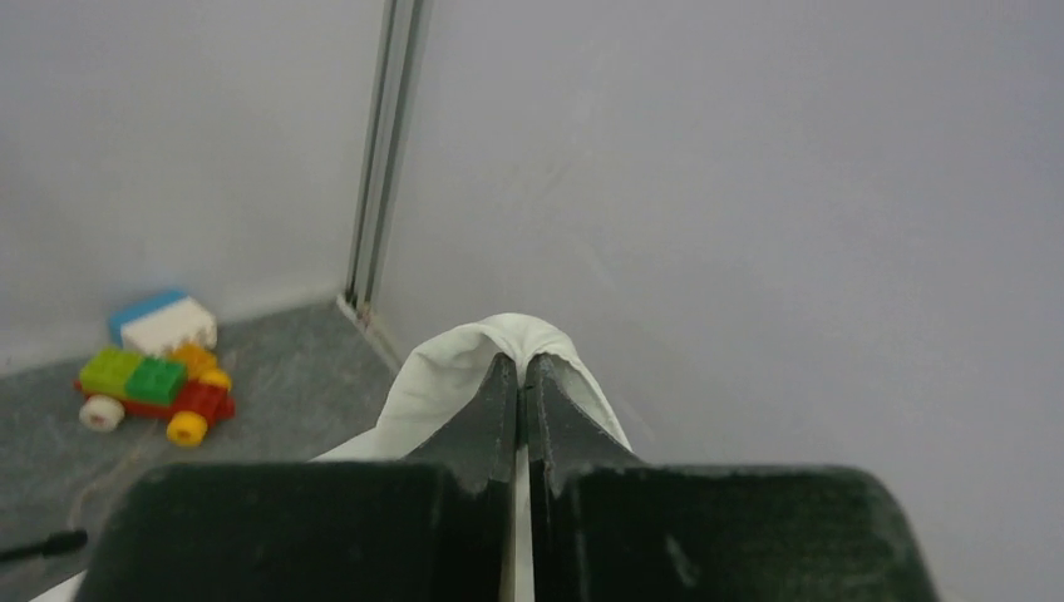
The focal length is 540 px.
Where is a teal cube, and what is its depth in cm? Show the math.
Position in the image: (153, 385)
Opposite edges: (152, 403), (159, 359)
Size in pixels = √((159 - 152)² + (403 - 359)²) = 45 px
Actual size ≈ 3.5 cm
Depth = focal length × actual size / size in pixels = 540 × 3.5 / 45 = 42.0 cm
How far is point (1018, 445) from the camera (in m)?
0.238
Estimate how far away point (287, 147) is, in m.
0.498
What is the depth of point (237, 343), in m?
0.535
